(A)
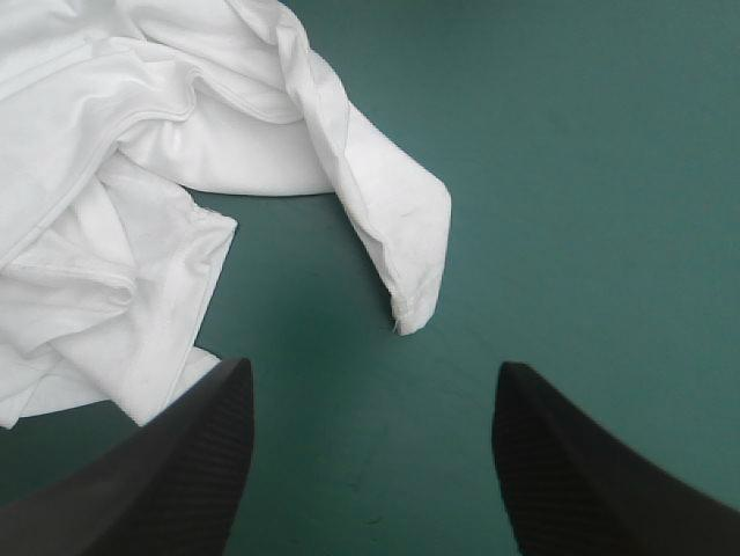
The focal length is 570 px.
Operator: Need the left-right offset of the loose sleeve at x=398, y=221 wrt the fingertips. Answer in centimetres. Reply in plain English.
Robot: The arm's lateral step to align the jaws with the loose sleeve at x=398, y=221 is 1.4 centimetres to the right.
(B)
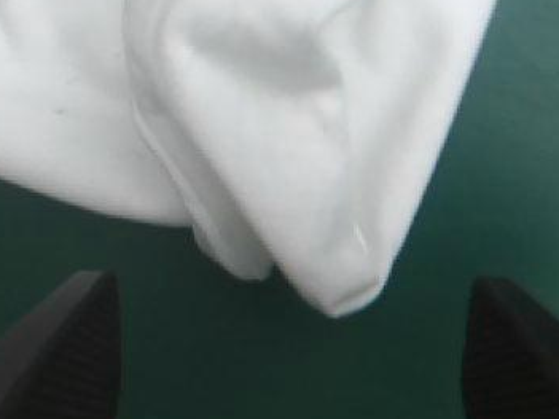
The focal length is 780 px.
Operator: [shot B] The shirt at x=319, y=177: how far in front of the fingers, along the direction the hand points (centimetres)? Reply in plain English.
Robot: The forward offset of the shirt at x=319, y=177 from the gripper's fingertips along the approach axis is 3.2 centimetres.
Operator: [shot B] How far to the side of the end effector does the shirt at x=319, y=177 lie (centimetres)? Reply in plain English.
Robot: The left/right displacement of the shirt at x=319, y=177 relative to the tool tip is 0.5 centimetres to the right.
